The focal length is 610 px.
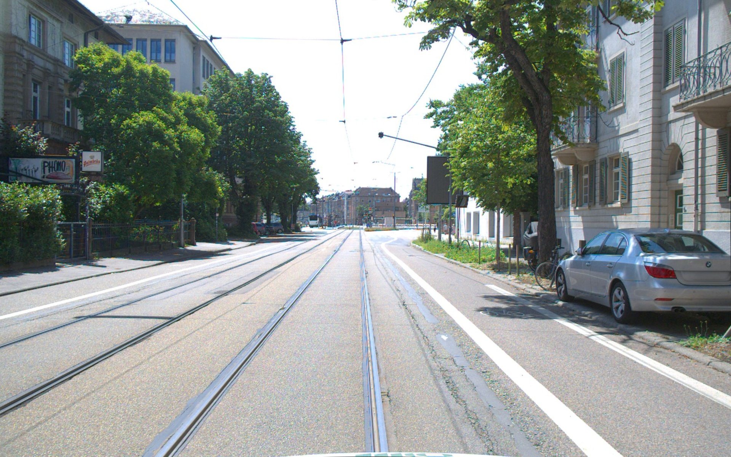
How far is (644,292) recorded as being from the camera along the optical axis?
897 cm

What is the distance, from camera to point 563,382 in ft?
20.3

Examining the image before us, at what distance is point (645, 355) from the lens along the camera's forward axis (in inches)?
303

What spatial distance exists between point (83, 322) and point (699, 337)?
9051 mm

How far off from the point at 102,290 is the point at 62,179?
11.0 metres

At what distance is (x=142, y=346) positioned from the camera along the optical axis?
7.66m

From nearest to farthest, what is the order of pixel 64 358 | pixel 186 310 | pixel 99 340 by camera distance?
pixel 64 358
pixel 99 340
pixel 186 310

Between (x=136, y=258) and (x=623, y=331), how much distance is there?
75.3 feet

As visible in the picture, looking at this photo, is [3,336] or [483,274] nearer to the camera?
[3,336]

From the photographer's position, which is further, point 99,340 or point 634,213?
point 634,213

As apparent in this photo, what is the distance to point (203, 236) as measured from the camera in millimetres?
46944

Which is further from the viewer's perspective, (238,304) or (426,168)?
(426,168)

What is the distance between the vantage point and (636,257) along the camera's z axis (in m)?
9.68

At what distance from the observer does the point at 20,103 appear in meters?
29.5

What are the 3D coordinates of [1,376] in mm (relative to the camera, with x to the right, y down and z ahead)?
(-3666, 1434, 6095)

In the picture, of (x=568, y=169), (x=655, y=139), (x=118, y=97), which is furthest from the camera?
(x=118, y=97)

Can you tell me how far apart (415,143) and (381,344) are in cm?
2768

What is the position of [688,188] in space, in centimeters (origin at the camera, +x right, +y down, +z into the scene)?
(905, -99, 1756)

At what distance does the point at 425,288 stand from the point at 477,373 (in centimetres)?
856

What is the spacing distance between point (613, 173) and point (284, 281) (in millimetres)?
13028

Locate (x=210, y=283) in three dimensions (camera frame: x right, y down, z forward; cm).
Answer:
(-427, 147, 1629)

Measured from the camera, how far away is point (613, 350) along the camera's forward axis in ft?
26.0

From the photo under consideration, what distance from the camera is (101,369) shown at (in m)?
6.46
